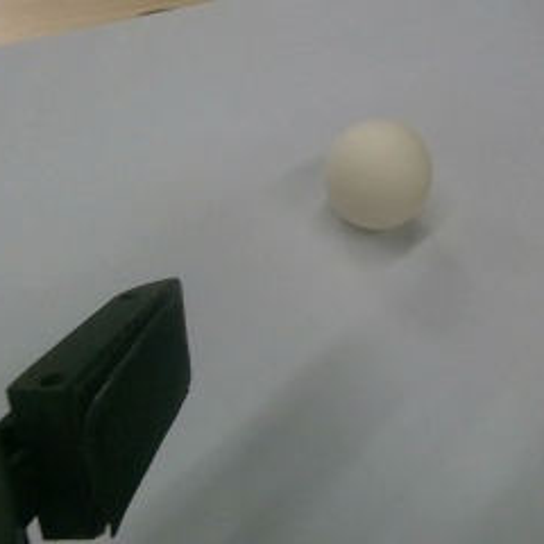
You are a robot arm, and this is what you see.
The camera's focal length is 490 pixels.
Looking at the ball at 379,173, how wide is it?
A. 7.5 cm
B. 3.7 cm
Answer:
B
